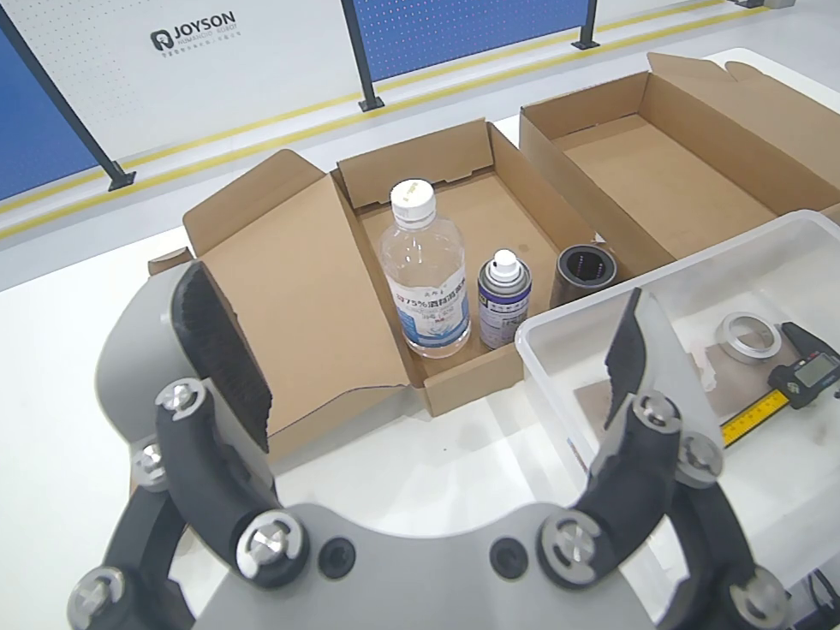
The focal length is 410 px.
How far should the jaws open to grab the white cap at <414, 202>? 30 millimeters.
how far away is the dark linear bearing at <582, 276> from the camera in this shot 380 millimeters.
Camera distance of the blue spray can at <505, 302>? 335 millimeters.
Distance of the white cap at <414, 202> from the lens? 274 millimeters.
